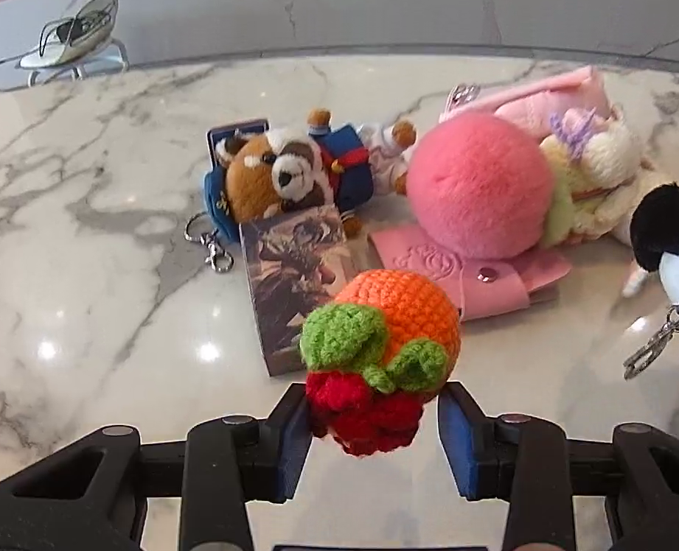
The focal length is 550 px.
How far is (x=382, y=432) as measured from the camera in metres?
0.136

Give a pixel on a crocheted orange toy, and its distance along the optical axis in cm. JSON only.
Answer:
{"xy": [388, 338], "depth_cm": 13.8}

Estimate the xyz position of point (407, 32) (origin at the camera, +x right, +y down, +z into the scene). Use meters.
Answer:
(0.184, -0.688, 1.444)

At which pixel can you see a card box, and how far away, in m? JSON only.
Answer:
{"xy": [296, 275], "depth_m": 0.286}

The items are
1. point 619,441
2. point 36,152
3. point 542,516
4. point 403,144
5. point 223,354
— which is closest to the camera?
point 542,516

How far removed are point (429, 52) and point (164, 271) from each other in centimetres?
133.5

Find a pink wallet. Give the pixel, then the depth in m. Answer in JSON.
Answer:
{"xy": [495, 275], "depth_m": 0.287}

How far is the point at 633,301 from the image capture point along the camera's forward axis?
11.73 inches

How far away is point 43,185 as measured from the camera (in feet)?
1.350

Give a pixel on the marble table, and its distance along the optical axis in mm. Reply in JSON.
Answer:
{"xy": [46, 231], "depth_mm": 370}

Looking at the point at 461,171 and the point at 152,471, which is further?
the point at 461,171

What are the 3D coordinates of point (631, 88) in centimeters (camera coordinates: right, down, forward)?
(29.9, -19.4, 48.7)

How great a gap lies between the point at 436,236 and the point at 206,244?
0.151 m

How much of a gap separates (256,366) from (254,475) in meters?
0.188

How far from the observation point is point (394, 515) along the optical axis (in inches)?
8.89

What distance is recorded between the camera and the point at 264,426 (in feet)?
0.364

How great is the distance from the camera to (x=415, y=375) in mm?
132

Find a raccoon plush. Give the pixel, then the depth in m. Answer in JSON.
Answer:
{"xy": [285, 176], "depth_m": 0.308}

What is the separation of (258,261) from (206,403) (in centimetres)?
8.0

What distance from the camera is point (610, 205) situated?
0.295 metres

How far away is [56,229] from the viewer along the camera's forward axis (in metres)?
0.371

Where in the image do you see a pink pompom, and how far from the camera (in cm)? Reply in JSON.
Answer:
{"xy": [477, 187], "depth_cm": 25.8}

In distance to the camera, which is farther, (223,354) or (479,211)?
(223,354)
